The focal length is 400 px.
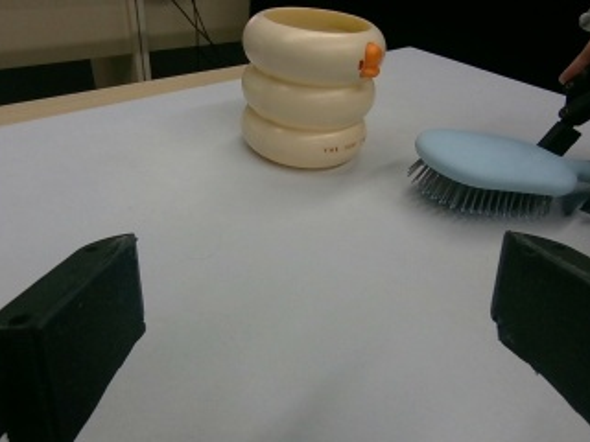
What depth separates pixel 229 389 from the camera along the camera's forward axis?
0.167m

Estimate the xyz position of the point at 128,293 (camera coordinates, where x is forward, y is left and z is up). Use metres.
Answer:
(0.083, 0.035, -0.015)

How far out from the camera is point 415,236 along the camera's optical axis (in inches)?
10.43

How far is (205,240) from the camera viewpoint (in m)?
0.240

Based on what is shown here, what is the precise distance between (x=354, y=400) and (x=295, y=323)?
0.046 metres

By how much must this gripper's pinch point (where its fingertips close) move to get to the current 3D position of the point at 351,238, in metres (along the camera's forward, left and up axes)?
(0.142, -0.029, -0.004)

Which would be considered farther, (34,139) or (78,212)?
(34,139)

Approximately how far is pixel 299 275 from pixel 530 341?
0.484ft

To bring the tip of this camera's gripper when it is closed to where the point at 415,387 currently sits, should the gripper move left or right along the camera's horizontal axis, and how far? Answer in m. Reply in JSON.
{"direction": "right", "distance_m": 0.046}

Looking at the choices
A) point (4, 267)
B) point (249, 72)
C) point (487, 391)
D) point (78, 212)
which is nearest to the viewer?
point (487, 391)

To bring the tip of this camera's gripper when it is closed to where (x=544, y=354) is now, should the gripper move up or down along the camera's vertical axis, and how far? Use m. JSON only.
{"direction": "down", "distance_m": 0.020}

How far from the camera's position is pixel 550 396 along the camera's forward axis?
18.2cm

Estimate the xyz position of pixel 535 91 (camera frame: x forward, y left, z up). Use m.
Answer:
(0.551, -0.329, 0.178)

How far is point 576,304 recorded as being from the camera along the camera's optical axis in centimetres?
7.4

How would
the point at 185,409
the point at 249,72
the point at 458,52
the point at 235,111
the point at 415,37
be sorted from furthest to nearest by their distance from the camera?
1. the point at 415,37
2. the point at 458,52
3. the point at 235,111
4. the point at 249,72
5. the point at 185,409

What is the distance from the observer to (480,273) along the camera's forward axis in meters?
0.243

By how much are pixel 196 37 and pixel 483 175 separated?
173.9 cm

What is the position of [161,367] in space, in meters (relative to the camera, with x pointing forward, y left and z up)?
(0.171, 0.058, -0.063)

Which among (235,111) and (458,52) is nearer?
(235,111)

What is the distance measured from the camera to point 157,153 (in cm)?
31.5

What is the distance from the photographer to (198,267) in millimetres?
221

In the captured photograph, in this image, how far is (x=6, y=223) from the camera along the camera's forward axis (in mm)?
231

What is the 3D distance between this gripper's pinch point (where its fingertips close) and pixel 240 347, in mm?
92

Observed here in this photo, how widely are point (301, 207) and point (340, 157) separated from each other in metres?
0.057

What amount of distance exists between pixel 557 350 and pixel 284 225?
191 mm

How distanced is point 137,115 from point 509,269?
35.3cm

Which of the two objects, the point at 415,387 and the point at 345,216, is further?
the point at 345,216
